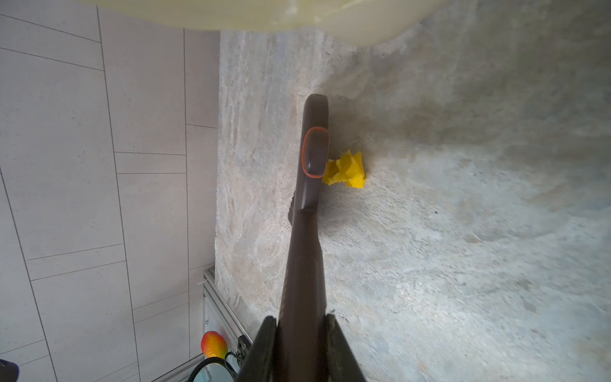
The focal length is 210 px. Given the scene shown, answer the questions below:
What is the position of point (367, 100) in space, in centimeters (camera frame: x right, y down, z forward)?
(6.6, -9.1, 19.6)

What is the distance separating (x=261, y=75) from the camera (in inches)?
12.14

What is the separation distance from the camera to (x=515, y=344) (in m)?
0.139

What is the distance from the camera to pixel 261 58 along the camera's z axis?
0.997ft

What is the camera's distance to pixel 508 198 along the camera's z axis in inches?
5.29

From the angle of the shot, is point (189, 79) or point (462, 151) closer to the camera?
point (462, 151)

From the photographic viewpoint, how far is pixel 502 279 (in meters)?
0.140

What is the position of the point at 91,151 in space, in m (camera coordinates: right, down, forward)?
(-0.375, -0.097, 0.396)

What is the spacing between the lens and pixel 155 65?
416 millimetres

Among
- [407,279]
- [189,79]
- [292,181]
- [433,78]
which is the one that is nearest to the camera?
[433,78]

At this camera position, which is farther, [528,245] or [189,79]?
[189,79]

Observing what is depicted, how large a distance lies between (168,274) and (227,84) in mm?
447

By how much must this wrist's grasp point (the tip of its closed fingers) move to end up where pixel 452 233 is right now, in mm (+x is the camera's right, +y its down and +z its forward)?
(118, -32, 64)

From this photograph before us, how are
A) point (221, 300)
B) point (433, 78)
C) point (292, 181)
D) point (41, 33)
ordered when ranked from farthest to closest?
point (221, 300), point (41, 33), point (292, 181), point (433, 78)

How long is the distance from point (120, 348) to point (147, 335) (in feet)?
0.185

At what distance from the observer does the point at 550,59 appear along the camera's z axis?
0.117m

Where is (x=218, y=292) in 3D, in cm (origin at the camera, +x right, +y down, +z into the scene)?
(-18.8, 19.6, 52.9)

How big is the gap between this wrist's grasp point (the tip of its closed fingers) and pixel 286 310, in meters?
0.013

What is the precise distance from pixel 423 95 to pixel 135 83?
19.21 inches

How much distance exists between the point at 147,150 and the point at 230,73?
0.234m

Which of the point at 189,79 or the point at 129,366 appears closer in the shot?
the point at 189,79

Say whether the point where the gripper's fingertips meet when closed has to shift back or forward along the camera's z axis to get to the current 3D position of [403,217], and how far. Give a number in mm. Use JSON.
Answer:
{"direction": "forward", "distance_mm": 89}

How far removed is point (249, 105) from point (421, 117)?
258 mm

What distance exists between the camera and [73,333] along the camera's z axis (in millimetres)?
450

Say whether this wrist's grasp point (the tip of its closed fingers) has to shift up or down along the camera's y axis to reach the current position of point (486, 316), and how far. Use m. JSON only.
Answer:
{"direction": "down", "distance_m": 0.021}

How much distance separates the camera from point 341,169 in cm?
20.2

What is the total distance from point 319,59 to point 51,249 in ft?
1.810
